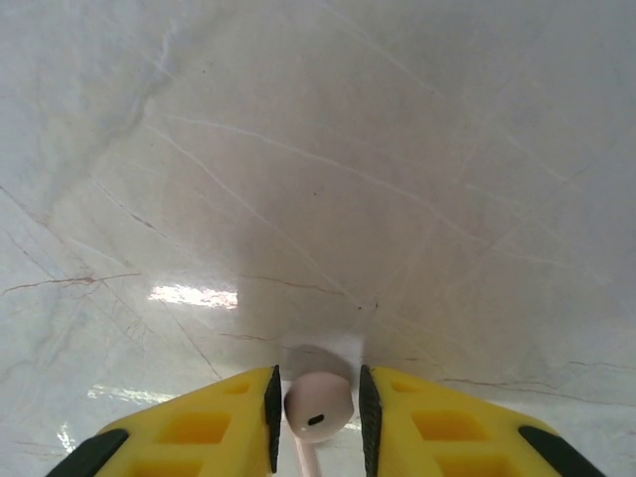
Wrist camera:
**How far is the point at 98,447 from where the picture was taken?**
about 5.8 cm

**Less than 4.3 cm from the camera: is that where the pale bud @ 318,405 is? Answer yes or no.**
no

**Where along the depth axis is the point at 324,157, counting from the camera?**
about 7.6 cm

**5 cm: is the point at 543,65 farther than that from the camera? Answer yes or no.**
yes

**Checking: how far is the point at 142,113 from my camera right now?**
about 7.7 cm

**the depth at the point at 434,86?**
about 6.8 cm

**Measure the straight-line distance from the point at 98,447 to the point at 142,113.**
about 6.0 cm

**Find the distance between the point at 350,234 and the pale bud @ 318,405.**
about 4.1 cm

